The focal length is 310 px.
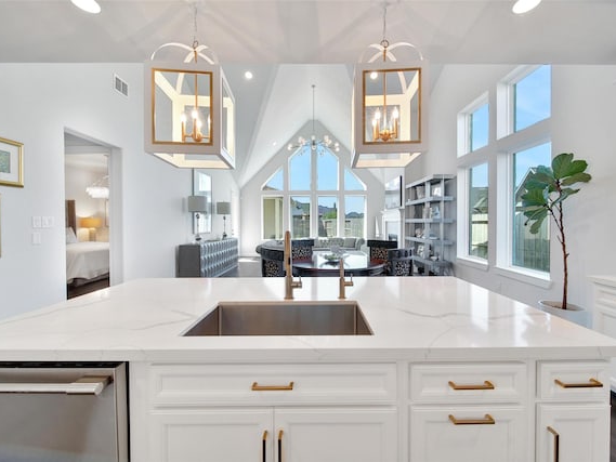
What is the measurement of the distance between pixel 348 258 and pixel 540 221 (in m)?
2.43

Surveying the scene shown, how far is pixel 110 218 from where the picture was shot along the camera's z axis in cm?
401

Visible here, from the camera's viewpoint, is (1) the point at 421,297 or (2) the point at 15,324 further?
(1) the point at 421,297

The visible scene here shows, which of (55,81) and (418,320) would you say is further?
(55,81)

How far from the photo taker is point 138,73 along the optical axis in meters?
4.41

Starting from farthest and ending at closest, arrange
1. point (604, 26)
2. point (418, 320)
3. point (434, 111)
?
point (434, 111) > point (604, 26) > point (418, 320)

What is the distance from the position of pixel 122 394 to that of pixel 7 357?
364 millimetres

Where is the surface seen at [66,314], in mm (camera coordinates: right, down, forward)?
(-1006, 349, 1314)

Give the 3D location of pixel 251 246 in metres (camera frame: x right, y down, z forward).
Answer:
(-1.90, 0.52, 10.50)

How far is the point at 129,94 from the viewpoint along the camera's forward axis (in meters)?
4.24

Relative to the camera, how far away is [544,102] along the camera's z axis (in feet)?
10.3

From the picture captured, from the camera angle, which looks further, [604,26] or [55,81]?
[55,81]

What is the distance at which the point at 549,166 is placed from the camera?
123 inches

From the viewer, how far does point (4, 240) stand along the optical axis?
8.52ft

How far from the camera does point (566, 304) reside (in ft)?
8.49

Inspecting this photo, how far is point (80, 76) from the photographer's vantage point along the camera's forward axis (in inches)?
134

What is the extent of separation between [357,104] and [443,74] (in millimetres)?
5223

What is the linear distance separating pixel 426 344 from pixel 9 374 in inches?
49.9

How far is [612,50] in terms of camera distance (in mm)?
2064

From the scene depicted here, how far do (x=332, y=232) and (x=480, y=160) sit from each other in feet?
20.8

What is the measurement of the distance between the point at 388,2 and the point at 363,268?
8.14 feet

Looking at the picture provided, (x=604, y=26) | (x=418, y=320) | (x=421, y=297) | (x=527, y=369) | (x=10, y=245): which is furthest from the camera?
(x=10, y=245)

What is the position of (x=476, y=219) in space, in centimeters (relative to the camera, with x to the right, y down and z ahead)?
(260, -18, 460)
